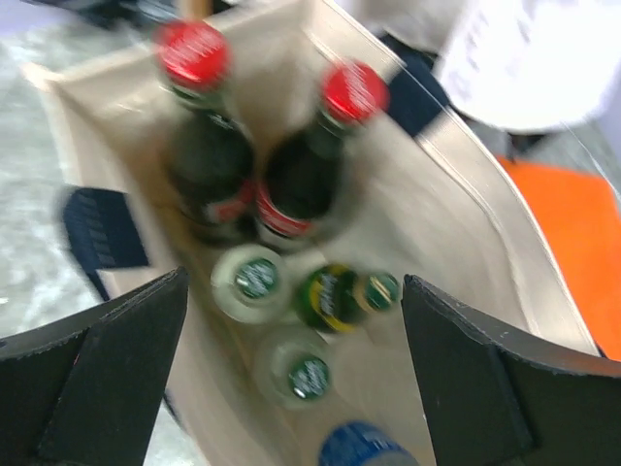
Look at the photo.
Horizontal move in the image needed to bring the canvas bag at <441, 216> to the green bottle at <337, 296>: left.
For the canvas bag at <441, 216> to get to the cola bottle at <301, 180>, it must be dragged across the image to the left.
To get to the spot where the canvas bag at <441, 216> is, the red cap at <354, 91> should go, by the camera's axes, 2.6 in right, 1.8 in down and 3.4 in forward.
